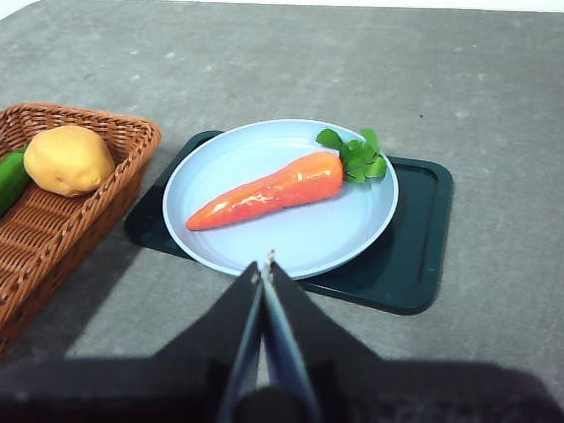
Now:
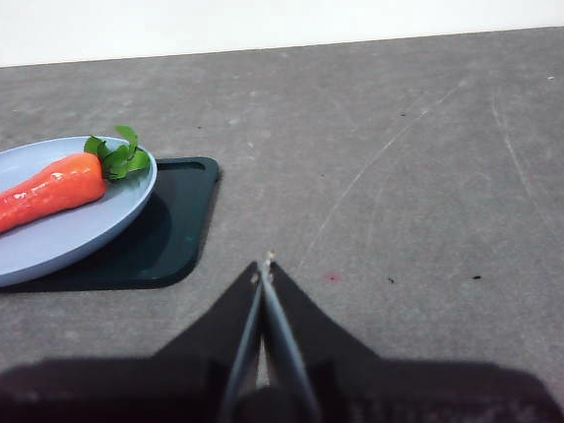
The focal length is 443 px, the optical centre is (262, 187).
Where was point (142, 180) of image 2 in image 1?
[374, 183]
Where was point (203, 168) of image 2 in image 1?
[435, 178]
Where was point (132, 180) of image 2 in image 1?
[364, 181]
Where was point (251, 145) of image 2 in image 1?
[484, 152]
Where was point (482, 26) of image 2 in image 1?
out of view
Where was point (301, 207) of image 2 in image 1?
[550, 252]
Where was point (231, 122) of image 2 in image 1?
[459, 115]
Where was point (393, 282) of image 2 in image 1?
out of view
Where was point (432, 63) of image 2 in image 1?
out of view
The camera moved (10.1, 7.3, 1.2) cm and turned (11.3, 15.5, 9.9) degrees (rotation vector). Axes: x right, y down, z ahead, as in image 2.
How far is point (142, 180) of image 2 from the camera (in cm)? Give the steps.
In image 1: (374, 183)
Lens distortion: small
Corrected for the turn = (374, 183) rotated by (-11.3, -15.5, -9.9) degrees = (258, 261)
Disparity in x = 258 − 142 = 116 px
Pixels from centre = 258 − 262 = -4 px
Depth = (focal length × move right − pixels from centre × move ahead) / disparity = (443 × 10.1 − (-4) × 1.2) / 116 = (4474.3 − (-4.8)) / 116 = 4479.1 / 116 = 38.6 cm
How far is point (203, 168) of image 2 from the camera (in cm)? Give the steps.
In image 1: (435, 178)
Lens distortion: small
Corrected for the turn = (435, 178) rotated by (-11.3, -15.5, -9.9) degrees = (312, 246)
Disparity in x = 312 − 203 = 109 px
Pixels from centre = 312 − 262 = 50 px
Depth = (focal length × move right − pixels from centre × move ahead) / disparity = (443 × 10.1 − 50 × 1.2) / 109 = (4474.3 − 60) / 109 = 4414.3 / 109 = 40.5 cm
